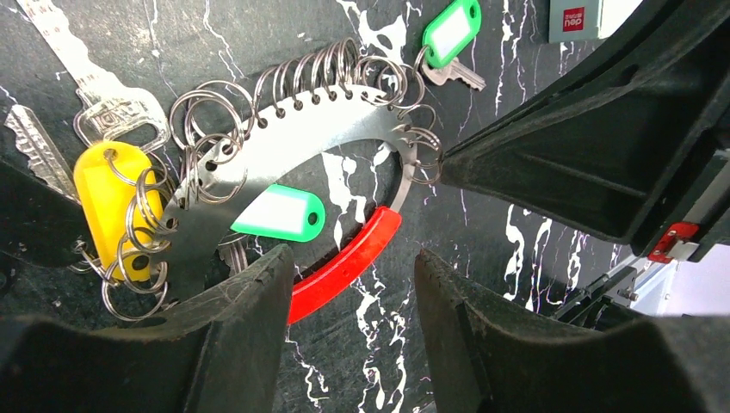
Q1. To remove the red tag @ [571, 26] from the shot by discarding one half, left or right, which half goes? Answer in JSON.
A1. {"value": "right"}

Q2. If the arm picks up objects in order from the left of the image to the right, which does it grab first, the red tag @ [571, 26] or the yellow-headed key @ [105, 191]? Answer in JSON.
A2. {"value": "the yellow-headed key"}

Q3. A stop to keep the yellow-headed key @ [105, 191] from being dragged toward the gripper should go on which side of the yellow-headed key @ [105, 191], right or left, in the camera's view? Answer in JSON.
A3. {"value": "right"}

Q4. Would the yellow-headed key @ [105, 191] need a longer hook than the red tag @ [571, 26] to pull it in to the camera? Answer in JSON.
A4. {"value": "no"}

